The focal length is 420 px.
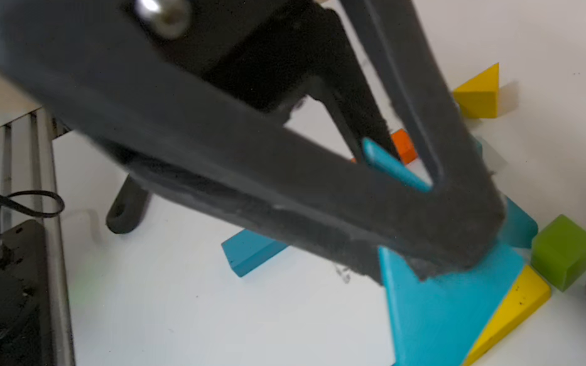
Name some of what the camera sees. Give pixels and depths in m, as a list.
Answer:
- teal wedge [443, 324]: 0.082 m
- green cube [562, 252]: 0.234 m

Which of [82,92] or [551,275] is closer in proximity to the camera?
[82,92]

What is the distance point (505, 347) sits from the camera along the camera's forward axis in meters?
0.240

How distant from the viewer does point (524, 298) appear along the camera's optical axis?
0.792 ft

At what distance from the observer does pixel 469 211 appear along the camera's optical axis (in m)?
0.075

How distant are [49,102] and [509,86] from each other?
0.402m

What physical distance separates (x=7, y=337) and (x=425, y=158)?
41.0 cm

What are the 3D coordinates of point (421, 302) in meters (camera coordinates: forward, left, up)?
(0.083, -0.027, -0.023)

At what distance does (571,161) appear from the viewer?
0.995 ft

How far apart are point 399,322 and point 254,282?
27.9cm

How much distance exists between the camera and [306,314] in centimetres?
31.6

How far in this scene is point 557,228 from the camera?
0.245m

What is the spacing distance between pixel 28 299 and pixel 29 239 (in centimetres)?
8.8

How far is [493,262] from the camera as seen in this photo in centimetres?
8.2

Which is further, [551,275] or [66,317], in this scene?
[66,317]

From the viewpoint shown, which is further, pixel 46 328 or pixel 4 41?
pixel 46 328

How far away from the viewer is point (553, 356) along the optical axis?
223 millimetres

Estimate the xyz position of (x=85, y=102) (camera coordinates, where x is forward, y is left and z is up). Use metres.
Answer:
(0.070, 0.027, 0.010)
